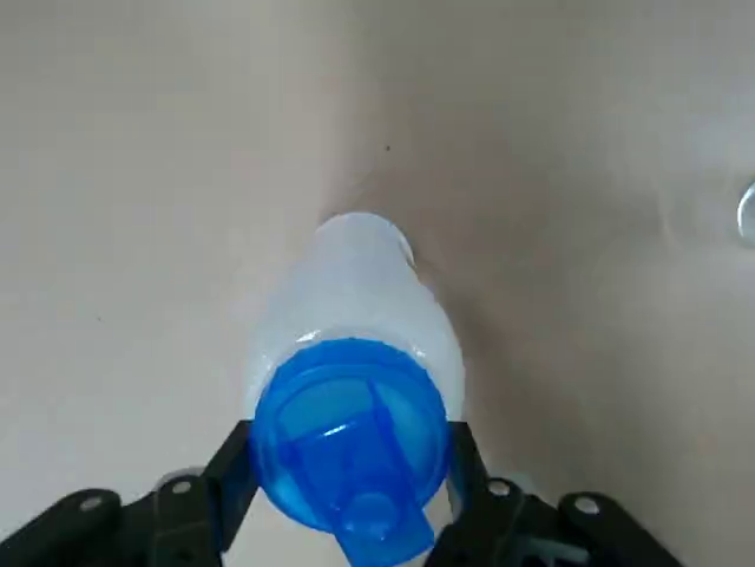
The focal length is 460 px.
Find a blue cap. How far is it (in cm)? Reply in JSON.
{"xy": [349, 431], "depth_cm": 13.4}
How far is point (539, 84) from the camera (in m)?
0.359
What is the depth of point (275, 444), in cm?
13.7
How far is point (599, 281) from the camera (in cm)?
39.3
